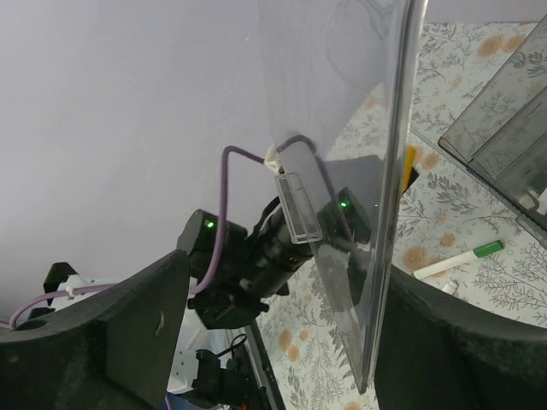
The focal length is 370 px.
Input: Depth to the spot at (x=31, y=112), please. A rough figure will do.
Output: ~0.69 m
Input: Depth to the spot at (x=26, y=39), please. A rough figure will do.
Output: ~0.64 m
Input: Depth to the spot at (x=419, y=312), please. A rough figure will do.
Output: ~0.08 m
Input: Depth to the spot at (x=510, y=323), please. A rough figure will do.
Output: ~0.07 m
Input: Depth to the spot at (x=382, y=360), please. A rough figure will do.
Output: ~0.11 m
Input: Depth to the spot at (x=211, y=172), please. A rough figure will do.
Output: ~0.84 m
